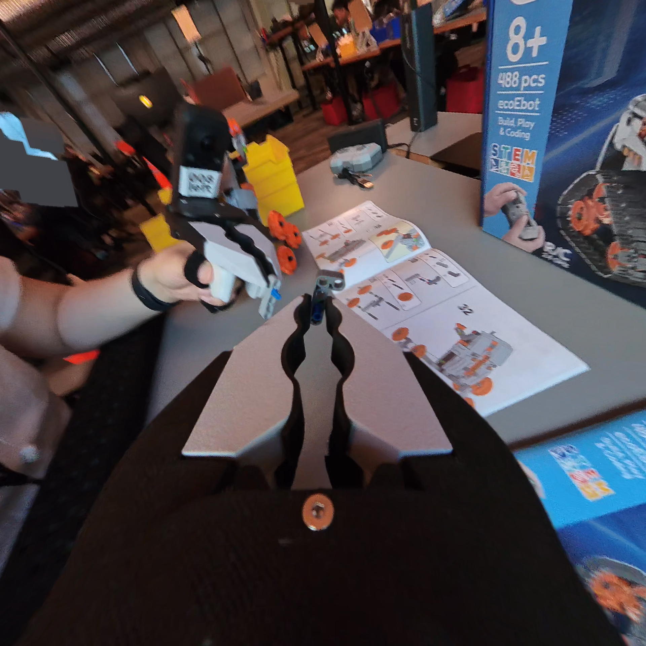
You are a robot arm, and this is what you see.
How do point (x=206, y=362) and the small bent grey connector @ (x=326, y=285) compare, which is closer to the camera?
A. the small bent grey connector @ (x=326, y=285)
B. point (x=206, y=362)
A. the small bent grey connector @ (x=326, y=285)
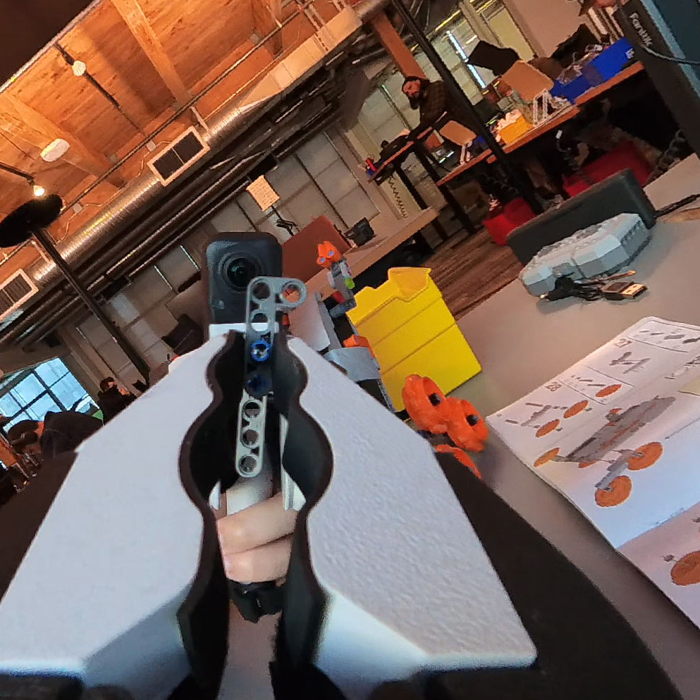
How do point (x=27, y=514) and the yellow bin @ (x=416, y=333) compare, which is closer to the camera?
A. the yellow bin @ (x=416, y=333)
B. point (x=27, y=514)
B. point (x=27, y=514)
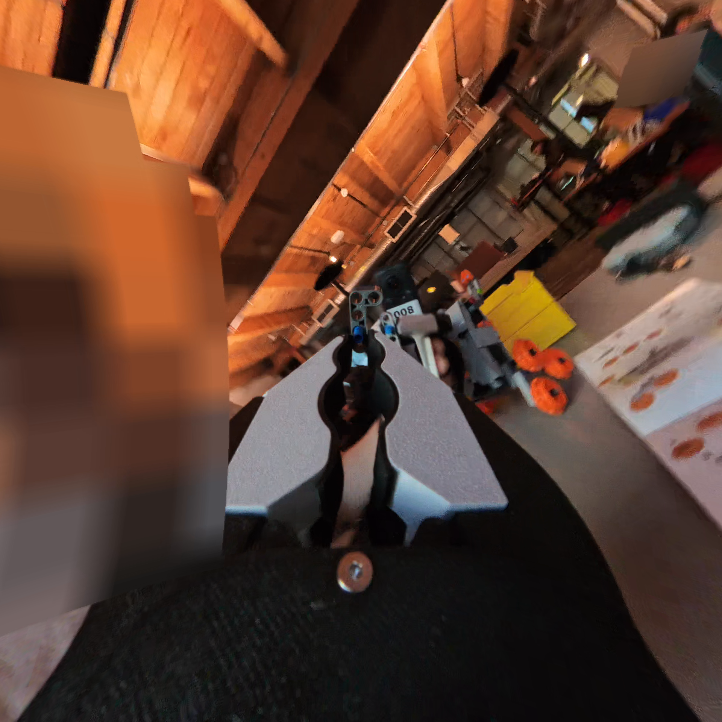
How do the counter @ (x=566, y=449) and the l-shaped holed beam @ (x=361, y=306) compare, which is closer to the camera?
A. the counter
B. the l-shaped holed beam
B. the l-shaped holed beam
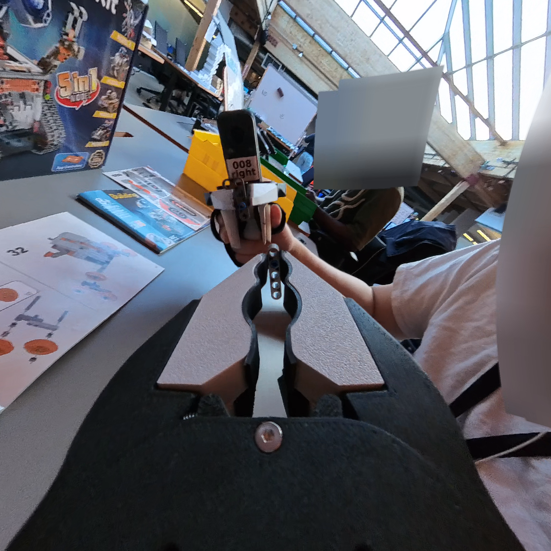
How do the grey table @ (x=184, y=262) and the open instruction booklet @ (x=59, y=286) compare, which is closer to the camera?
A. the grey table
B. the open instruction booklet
B. the open instruction booklet
